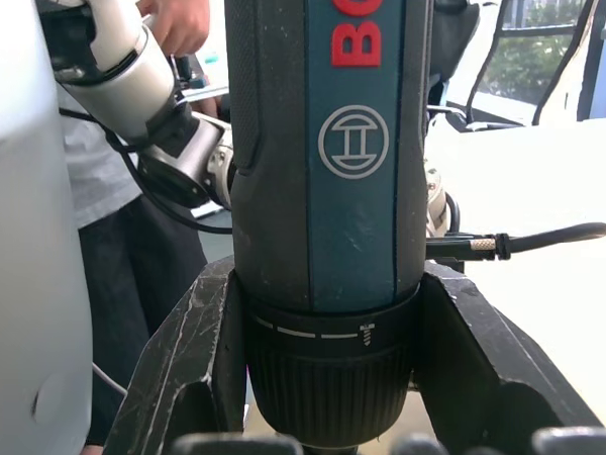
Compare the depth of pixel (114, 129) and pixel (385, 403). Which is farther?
pixel (114, 129)
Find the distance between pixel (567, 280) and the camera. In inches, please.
11.1
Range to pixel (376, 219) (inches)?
2.6
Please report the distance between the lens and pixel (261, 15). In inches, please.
2.4
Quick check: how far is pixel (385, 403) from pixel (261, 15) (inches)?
3.0
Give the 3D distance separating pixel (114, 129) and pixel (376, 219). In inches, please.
9.8
